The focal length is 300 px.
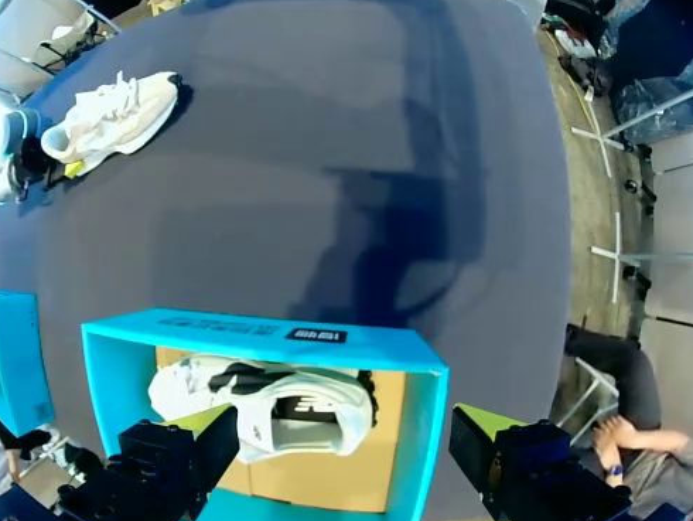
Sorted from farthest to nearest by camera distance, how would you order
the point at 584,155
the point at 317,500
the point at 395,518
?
the point at 584,155
the point at 317,500
the point at 395,518

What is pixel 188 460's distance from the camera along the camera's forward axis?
62mm

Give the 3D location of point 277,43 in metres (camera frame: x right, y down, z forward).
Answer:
(-0.106, -0.351, 0.376)

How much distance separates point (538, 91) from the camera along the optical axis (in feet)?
1.167

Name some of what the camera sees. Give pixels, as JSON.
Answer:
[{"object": "box", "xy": [265, 329]}]

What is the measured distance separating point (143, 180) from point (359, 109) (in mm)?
338

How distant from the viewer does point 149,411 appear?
0.323m

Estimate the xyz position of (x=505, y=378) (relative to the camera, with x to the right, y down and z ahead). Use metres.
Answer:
(0.217, 0.154, 0.341)

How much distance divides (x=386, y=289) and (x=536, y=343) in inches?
8.95

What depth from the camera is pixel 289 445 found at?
9.76 inches

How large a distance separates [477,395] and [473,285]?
14.9cm

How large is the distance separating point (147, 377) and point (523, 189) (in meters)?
0.588

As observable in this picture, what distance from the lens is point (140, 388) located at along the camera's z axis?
31.4 cm

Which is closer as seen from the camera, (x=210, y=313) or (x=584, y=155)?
(x=210, y=313)

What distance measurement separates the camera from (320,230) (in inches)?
14.16

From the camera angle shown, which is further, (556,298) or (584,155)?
(584,155)

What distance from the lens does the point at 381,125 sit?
1.189ft

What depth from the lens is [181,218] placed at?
37.0cm
